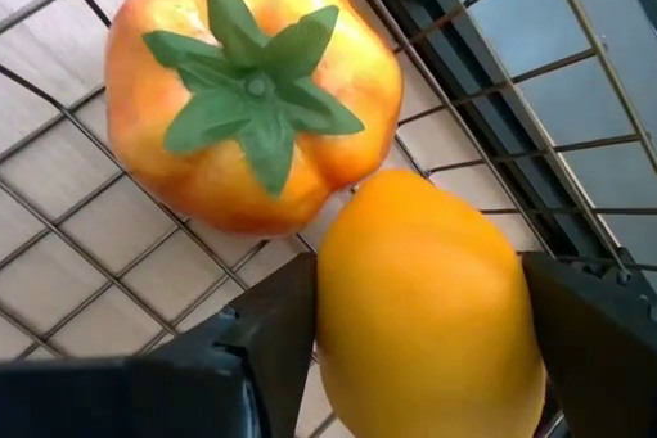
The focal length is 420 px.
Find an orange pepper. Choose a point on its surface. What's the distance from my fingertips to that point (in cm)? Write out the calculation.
Where the fingertips would meet: pixel (420, 279), depth ~ 10.9 cm
Orange pepper: pixel (255, 73), depth ~ 9.6 cm
Ahead = object depth - fingertip depth = 9.6 - 10.9 = -1.3 cm
Right of the fingertips ~ -3.9 cm
Down from the fingertips ~ -4.9 cm
Distance = sqrt(ahead**2 + right**2 + down**2) = sqrt((-1.3)**2 + (-3.9)**2 + (-4.9)**2) = 6.4 cm
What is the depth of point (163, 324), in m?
0.154
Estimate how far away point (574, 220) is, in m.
0.199
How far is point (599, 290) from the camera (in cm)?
8.0
